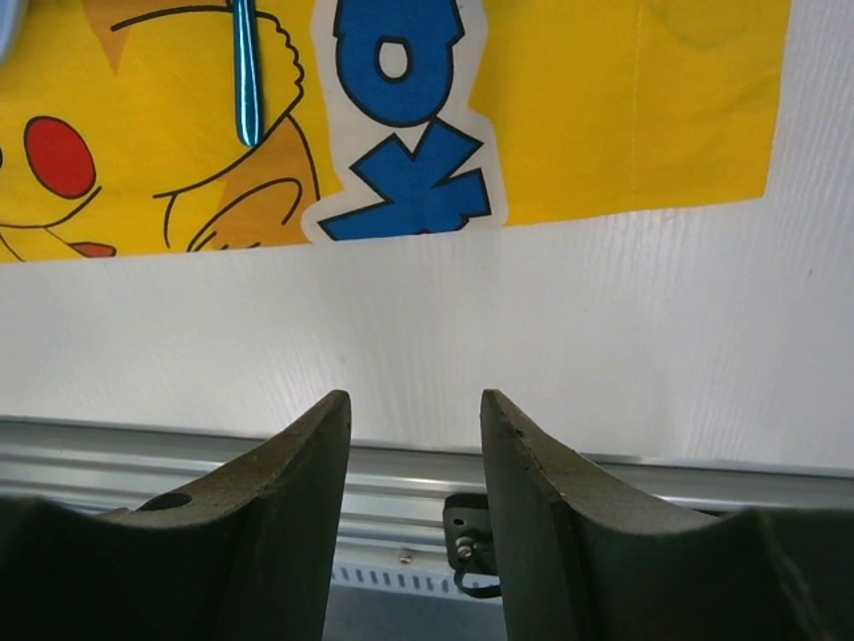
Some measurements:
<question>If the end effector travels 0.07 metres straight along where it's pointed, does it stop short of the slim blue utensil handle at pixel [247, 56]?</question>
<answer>yes</answer>
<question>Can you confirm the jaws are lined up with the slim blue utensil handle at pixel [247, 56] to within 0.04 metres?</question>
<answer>no</answer>
